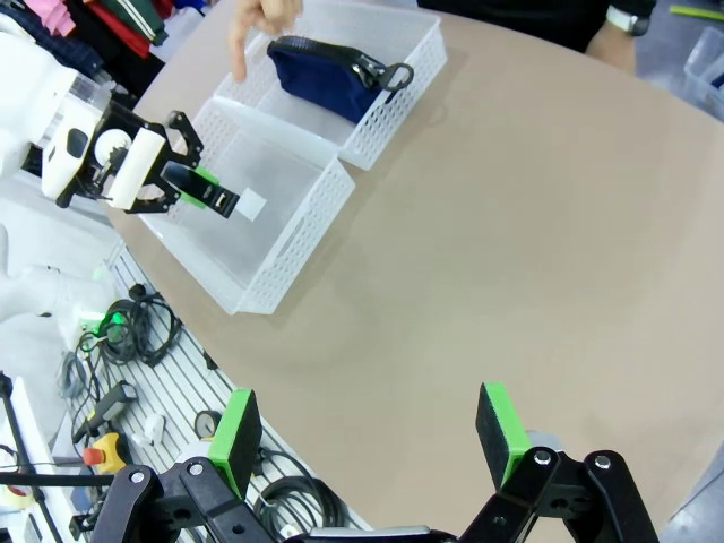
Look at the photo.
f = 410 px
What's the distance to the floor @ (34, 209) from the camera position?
1452 millimeters
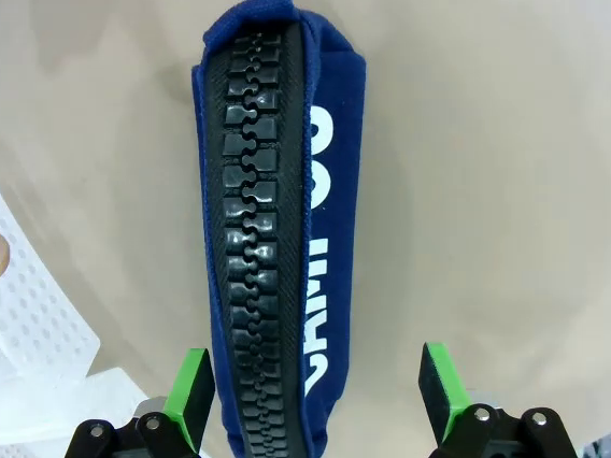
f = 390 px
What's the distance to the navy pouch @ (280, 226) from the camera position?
99 millimeters
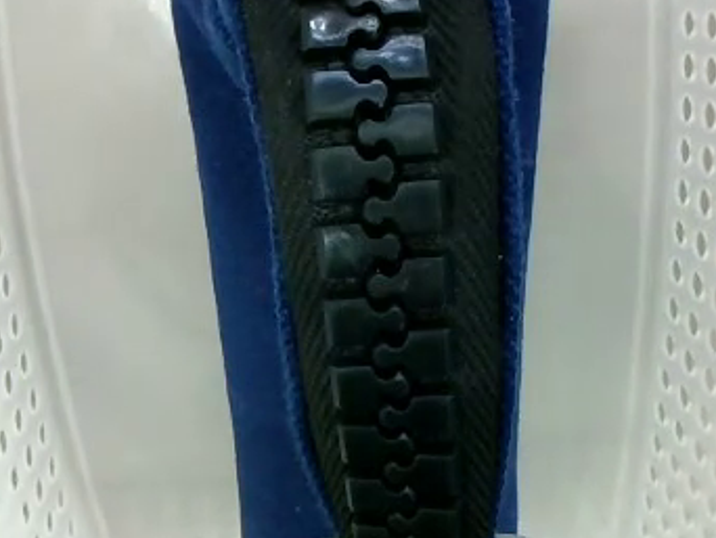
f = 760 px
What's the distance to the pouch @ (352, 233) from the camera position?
73 millimeters
